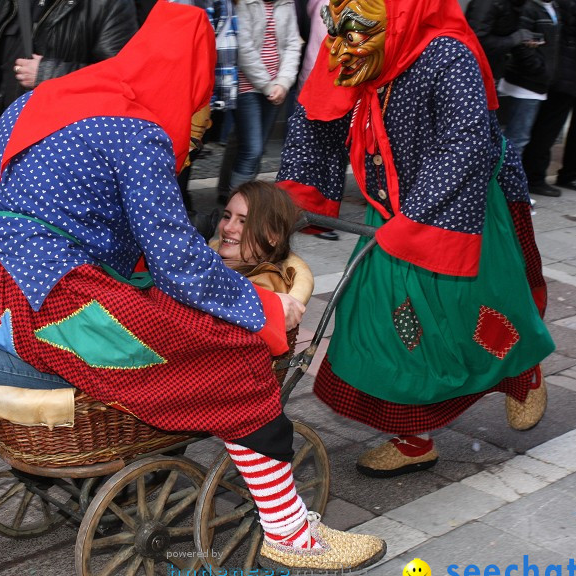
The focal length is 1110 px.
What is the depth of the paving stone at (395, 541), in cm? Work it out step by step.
Edges: (350, 530), (428, 538)
Actual span ≈ 27.4 cm
Span in pixels = sqrt((428 - 350)^2 + (538 - 530)^2) = 78 px
Depth = focal length * actual span / span in pixels = 1110 * 27.4 / 78 = 389.9 cm
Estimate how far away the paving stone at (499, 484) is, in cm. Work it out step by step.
Edges: (461, 481), (548, 483)
Actual span ≈ 34.1 cm
Span in pixels = sqrt((548 - 461)^2 + (483 - 481)^2) = 87 px
Depth = focal length * actual span / span in pixels = 1110 * 34.1 / 87 = 435.1 cm
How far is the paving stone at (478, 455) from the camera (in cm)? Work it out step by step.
Edges: (435, 434), (509, 458)
Actual span ≈ 32.5 cm
Span in pixels = sqrt((509 - 435)^2 + (458 - 434)^2) = 78 px
Depth = focal length * actual span / span in pixels = 1110 * 32.5 / 78 = 462.5 cm
